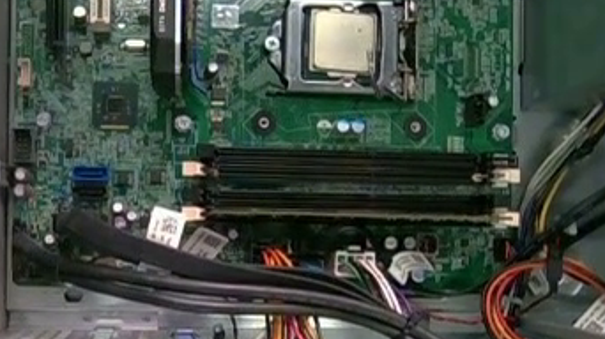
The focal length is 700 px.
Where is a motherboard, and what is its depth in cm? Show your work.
Pixel: (264, 4)
Endpoints: (13, 47), (514, 56)
Apparent size = √((514 − 13)² + (56 − 47)²) = 501 px
Physical size ≈ 24.6 cm
Depth = focal length × physical size / apparent size = 700 × 24.6 / 501 = 34.4 cm
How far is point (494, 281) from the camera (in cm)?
31.9
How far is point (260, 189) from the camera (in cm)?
33.0
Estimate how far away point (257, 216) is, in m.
0.32
